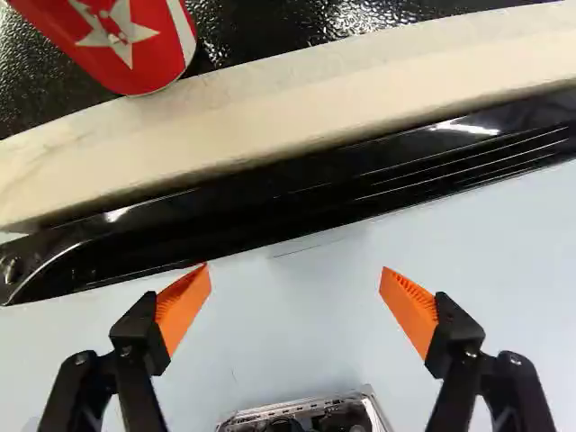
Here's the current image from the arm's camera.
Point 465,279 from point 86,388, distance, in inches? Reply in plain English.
distance from point 465,279 to point 86,388 is roughly 43.8 inches
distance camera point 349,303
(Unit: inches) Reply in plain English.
The camera is separated from point 349,303 by 33.9 inches.
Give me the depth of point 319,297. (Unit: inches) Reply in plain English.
Point 319,297 has a depth from the camera of 34.0 inches.
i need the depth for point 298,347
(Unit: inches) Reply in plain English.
Measured from the camera, point 298,347 is 33.0 inches away.
